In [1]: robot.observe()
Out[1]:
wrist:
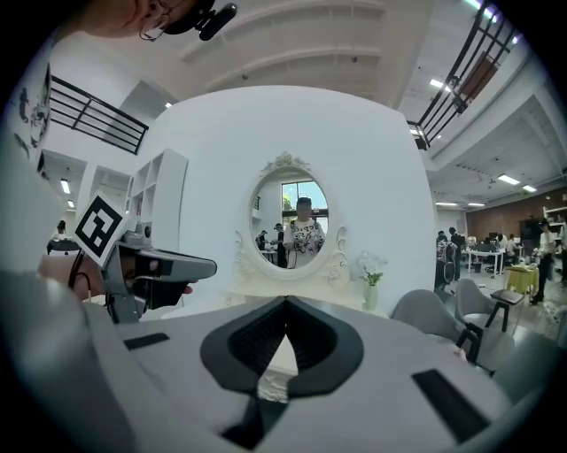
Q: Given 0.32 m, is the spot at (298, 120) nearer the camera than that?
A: no
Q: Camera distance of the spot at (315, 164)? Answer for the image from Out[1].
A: 0.709 m
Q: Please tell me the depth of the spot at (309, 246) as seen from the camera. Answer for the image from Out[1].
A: 0.700 m
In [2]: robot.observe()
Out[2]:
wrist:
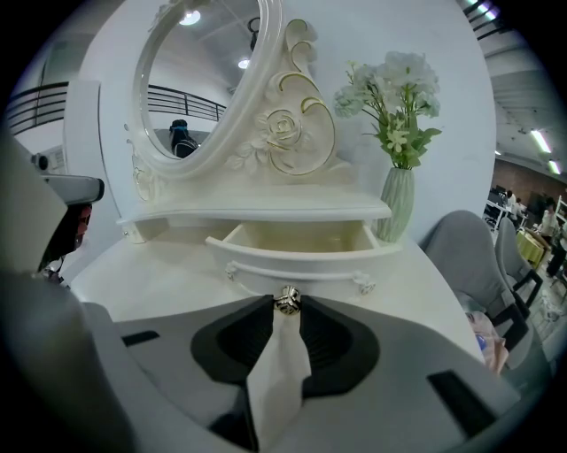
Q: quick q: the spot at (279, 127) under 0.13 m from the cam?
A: no
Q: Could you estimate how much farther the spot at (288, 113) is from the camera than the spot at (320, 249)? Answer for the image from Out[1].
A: 0.129 m
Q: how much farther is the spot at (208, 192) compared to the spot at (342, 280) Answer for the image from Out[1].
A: 0.287 m
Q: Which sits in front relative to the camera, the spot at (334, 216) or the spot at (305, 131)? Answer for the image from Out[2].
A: the spot at (334, 216)
